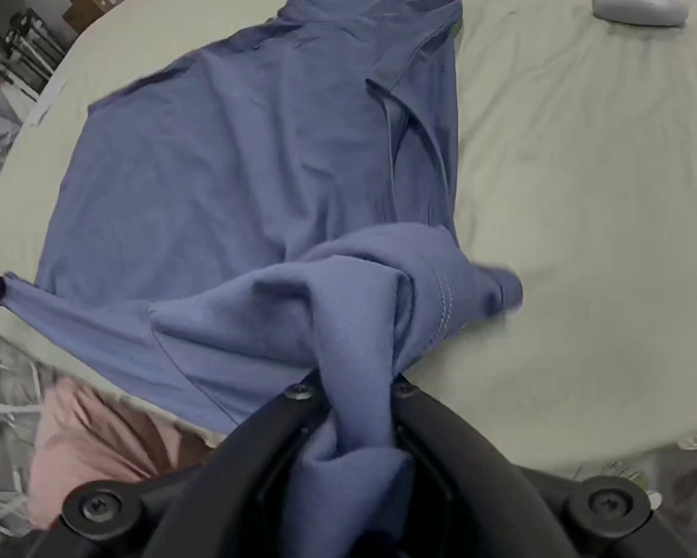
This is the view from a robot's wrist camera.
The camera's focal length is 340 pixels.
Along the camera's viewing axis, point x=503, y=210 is 21 centimetres out.
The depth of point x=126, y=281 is 31 centimetres.
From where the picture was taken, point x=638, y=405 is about 15 centimetres away.
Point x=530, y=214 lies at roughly 20 centimetres from the camera.
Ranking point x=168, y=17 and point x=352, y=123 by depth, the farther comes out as point x=168, y=17.
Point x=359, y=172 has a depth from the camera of 25 centimetres.
